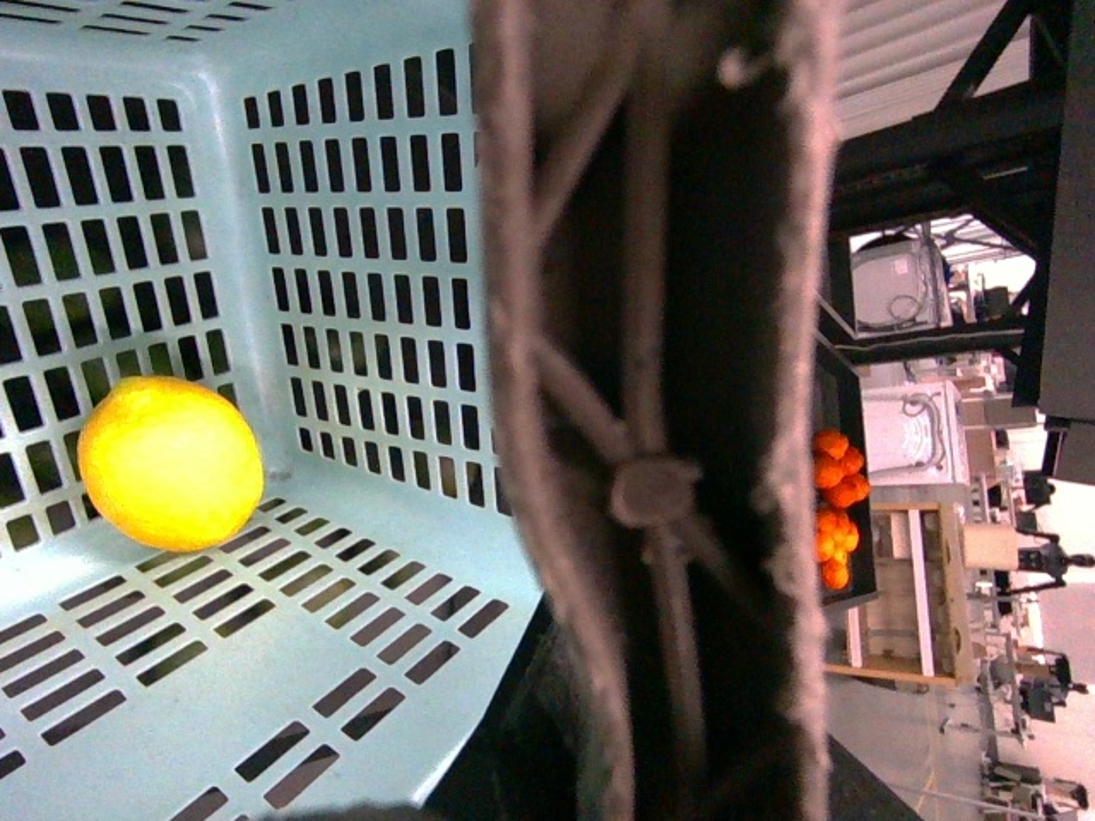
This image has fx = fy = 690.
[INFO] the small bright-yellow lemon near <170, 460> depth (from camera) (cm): 25.7
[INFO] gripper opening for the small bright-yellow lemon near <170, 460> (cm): 7.2
